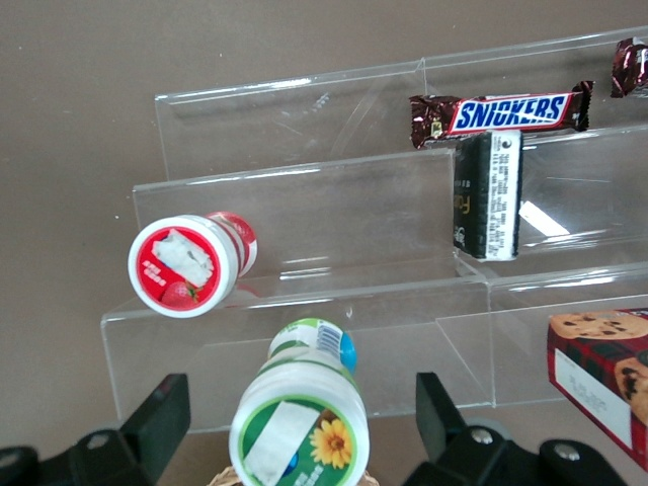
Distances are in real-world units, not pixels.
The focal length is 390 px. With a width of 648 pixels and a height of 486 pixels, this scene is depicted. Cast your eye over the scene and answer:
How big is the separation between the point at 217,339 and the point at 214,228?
6.9 centimetres

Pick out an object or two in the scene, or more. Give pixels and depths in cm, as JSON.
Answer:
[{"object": "green gum", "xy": [299, 424], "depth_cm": 14.6}]

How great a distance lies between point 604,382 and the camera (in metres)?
0.170

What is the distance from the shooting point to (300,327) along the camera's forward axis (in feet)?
0.701

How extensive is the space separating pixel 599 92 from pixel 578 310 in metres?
0.235

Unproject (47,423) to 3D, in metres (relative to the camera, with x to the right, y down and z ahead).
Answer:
(-0.295, 0.189, 0.404)

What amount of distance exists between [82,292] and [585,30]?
1.740 ft

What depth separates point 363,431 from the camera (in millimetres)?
148

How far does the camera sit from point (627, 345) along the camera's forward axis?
17.7cm

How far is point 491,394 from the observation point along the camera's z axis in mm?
231

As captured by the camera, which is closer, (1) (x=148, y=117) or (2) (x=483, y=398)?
(2) (x=483, y=398)

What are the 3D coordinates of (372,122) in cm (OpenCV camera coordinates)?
(4.0, -11.1, 35.7)

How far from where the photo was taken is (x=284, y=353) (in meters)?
0.177

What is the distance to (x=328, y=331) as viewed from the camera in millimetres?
213

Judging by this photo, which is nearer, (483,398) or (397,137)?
(483,398)

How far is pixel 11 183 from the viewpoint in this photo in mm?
374

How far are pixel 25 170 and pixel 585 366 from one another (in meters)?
0.472

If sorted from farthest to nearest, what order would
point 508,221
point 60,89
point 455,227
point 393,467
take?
point 393,467
point 60,89
point 455,227
point 508,221
